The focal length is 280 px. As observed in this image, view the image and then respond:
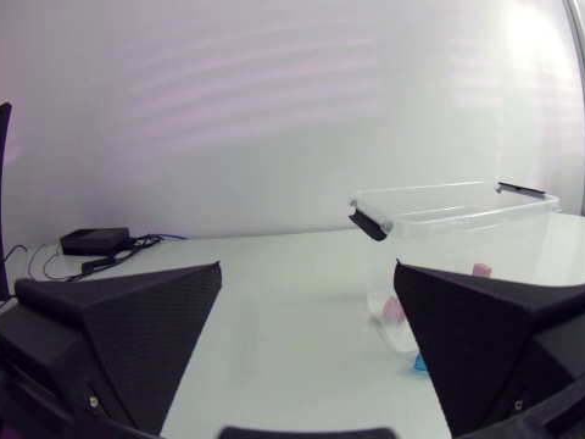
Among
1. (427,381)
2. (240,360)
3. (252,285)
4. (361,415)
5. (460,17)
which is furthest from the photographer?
(460,17)

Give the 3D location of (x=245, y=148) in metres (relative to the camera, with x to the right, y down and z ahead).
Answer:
(-0.135, -0.201, 0.761)

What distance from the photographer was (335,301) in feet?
1.44

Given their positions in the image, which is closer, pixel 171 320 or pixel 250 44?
pixel 171 320

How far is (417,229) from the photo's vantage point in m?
0.23

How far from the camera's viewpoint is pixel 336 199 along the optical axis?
2.627 feet

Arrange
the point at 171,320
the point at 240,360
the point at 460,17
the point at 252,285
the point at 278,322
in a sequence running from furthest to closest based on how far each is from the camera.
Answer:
the point at 460,17, the point at 252,285, the point at 278,322, the point at 240,360, the point at 171,320

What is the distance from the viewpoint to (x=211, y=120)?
738 mm

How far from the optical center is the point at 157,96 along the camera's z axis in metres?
0.71

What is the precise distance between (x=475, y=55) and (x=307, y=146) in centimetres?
69.4

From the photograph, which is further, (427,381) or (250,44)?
(250,44)

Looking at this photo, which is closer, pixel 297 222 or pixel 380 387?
pixel 380 387

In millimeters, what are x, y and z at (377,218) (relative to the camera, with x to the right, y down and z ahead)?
(90, 0, 284)

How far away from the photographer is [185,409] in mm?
232

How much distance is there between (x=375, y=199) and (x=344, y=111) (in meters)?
0.44

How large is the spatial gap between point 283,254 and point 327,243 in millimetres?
121

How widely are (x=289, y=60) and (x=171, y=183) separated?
1.664ft

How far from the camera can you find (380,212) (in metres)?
0.28

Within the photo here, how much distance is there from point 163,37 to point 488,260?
974mm

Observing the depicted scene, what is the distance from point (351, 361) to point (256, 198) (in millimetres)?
577

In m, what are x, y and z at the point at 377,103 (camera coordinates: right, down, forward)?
(0.246, -0.338, 0.728)

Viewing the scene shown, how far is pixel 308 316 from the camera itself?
0.41 meters

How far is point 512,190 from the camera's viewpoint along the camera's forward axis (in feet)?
1.13
